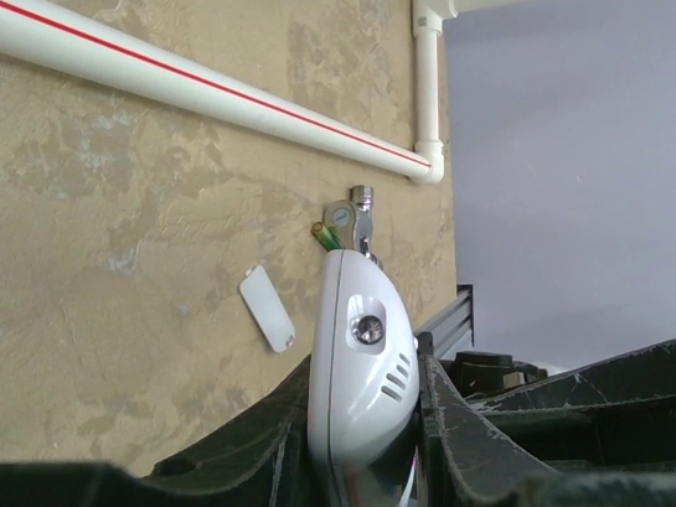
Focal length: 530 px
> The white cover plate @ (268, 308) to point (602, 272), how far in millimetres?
548 mm
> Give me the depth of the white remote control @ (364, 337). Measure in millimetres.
98 mm
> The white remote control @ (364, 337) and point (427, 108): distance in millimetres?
550 mm
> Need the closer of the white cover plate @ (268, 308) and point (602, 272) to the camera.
The white cover plate @ (268, 308)
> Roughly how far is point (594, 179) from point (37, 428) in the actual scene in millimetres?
701 mm
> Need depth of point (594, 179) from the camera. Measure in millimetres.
710 mm
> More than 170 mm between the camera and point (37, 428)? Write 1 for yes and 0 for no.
1
